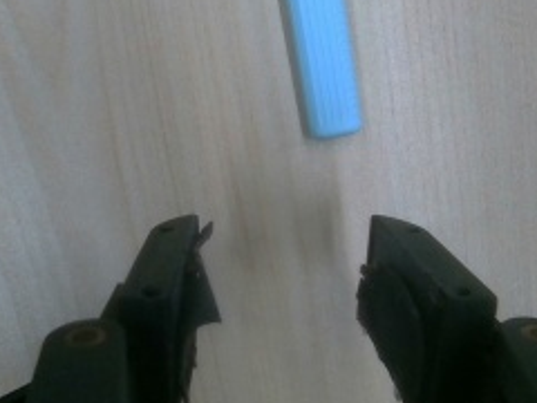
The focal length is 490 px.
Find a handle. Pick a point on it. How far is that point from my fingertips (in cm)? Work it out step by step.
Where the fingertips would meet: pixel (277, 250), depth ≈ 11.2 cm
Handle: pixel (316, 43), depth ≈ 11.6 cm
Forward = object depth − fingertip depth = 11.6 − 11.2 = 0.4 cm
Right of the fingertips ≈ 1.0 cm
Down from the fingertips ≈ -4.9 cm
Distance = √(forward² + right² + down²) = √(0.4² + 1.0² + (-4.9)²) = 5.0 cm
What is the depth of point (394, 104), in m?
0.12
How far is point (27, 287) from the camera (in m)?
0.14
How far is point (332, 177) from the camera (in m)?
0.13
